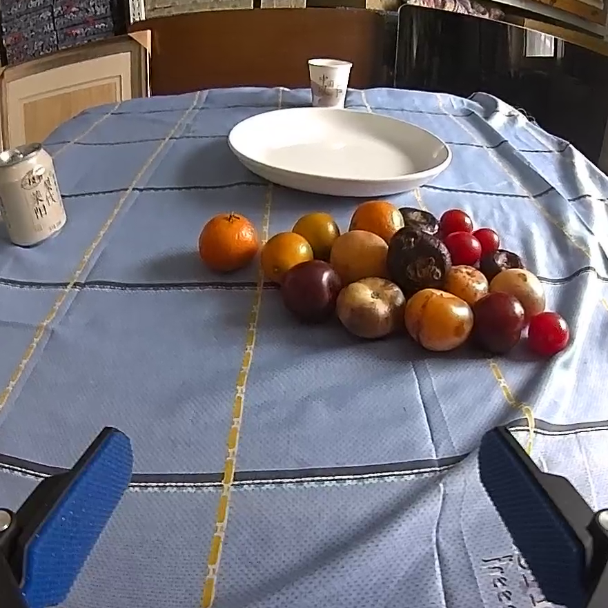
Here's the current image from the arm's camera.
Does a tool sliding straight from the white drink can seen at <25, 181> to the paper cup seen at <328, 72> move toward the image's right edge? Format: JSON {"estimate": "yes"}
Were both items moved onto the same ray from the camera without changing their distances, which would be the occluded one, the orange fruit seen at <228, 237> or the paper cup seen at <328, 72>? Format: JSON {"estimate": "the paper cup"}
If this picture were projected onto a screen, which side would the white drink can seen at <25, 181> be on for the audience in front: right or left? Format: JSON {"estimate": "left"}
